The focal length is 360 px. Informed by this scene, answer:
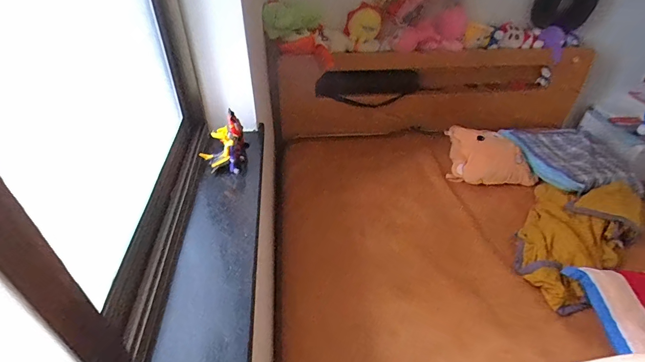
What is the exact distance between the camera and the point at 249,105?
103.8cm

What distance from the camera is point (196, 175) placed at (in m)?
0.915

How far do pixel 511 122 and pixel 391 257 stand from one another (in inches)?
59.93

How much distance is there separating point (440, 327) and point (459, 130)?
0.864 metres

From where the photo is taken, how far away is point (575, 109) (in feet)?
7.170

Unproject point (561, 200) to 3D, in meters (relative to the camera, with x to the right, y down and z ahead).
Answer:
(0.913, 0.076, 1.368)

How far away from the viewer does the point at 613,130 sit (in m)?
1.785

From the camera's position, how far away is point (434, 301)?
1103mm

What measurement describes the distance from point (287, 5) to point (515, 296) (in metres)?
1.394

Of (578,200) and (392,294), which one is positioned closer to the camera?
(392,294)

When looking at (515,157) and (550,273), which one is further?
(515,157)

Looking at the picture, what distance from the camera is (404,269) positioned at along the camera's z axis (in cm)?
117.4

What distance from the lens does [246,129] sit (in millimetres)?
1061

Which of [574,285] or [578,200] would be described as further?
[578,200]

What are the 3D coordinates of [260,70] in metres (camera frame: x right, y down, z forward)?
(-0.288, -0.513, 1.664)

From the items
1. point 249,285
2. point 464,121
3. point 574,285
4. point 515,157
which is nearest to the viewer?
point 249,285

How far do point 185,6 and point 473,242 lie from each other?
3.765 feet

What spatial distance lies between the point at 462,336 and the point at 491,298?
17.7 cm

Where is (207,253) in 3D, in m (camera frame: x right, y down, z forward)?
(-0.243, 0.154, 0.760)

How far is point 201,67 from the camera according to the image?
958 millimetres

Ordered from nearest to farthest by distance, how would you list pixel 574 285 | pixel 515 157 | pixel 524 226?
1. pixel 574 285
2. pixel 524 226
3. pixel 515 157

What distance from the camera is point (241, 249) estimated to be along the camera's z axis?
0.748 metres

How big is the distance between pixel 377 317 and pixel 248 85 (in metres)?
0.761
